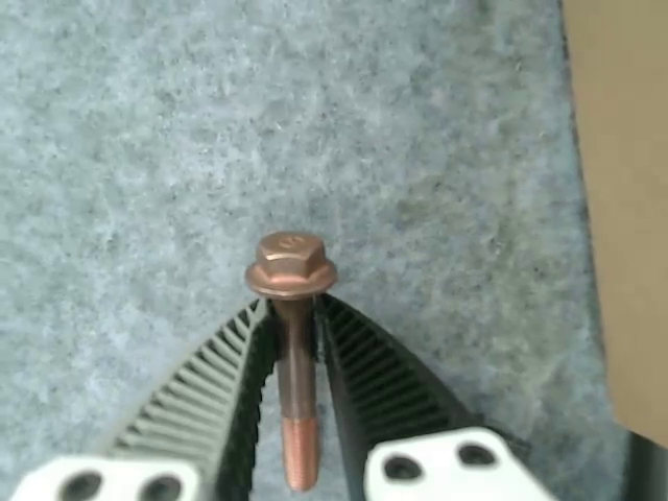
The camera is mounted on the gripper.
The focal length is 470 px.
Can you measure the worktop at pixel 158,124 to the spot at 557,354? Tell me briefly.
About 13.7 centimeters.
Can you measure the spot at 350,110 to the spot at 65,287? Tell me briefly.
About 9.7 centimeters.
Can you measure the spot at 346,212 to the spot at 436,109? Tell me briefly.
About 4.1 centimeters.
